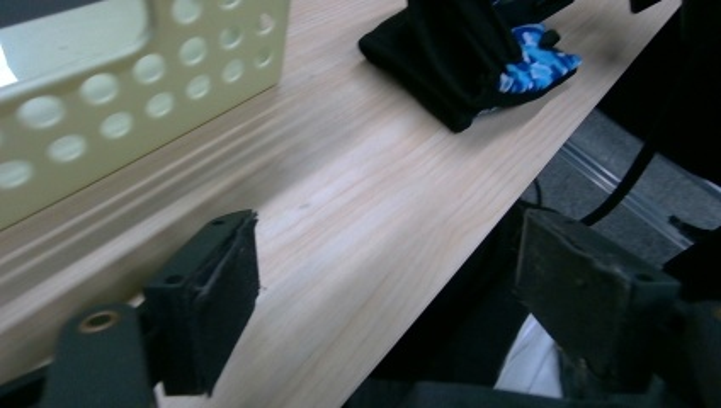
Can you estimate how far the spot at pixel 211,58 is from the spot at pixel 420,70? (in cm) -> 10.0cm
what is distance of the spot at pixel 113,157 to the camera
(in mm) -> 125mm
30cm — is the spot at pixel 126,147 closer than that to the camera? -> yes
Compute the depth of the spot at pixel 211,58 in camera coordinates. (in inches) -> 4.9in
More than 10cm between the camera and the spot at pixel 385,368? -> yes
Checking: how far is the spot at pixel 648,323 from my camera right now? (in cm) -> 6.3cm
